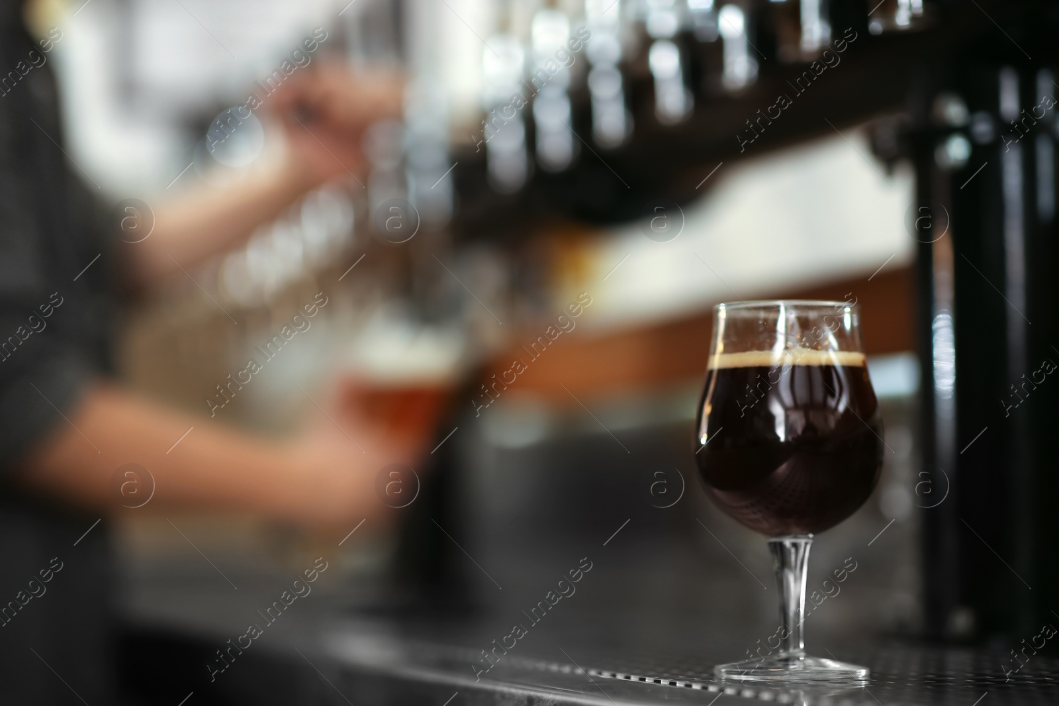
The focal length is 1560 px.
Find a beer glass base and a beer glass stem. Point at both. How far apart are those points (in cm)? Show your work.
Beer glass base: pixel (791, 670), depth ≈ 67.2 cm
Beer glass stem: pixel (791, 587), depth ≈ 68.4 cm
Difference in the image plane ≈ 3.4 cm
Depth difference = 68.4 − 67.2 = 1.2 cm
Straight-line distance = √(difference in the image plane² + depth difference²) = √(3.4² + 1.2²) = 3.6 cm
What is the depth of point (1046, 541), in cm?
76.3
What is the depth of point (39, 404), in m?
0.94
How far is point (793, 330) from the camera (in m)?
0.69
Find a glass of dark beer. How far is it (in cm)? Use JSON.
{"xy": [787, 448], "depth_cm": 67.8}
